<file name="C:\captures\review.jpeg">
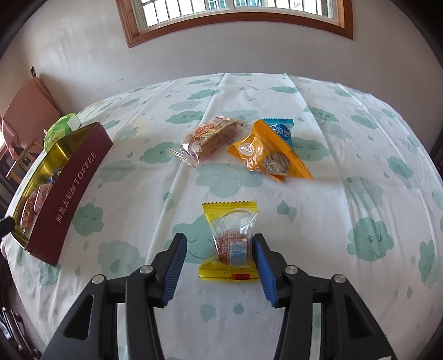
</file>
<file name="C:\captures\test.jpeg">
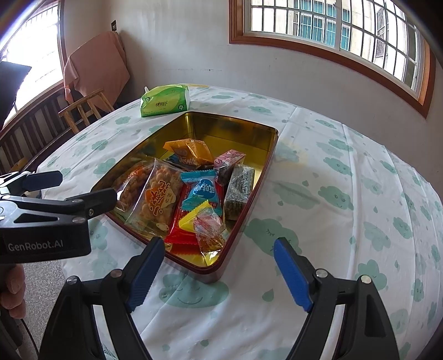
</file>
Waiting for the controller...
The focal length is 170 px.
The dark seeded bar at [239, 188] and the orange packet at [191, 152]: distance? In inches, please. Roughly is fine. 3
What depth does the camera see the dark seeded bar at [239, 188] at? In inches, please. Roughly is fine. 7
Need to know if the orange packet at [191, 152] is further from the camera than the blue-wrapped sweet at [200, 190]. yes
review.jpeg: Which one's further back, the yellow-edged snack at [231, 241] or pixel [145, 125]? pixel [145, 125]
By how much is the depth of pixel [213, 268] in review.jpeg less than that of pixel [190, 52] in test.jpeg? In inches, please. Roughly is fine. 40
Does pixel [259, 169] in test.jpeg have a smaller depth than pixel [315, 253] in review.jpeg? no
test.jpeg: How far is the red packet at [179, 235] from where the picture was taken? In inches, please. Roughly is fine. 7
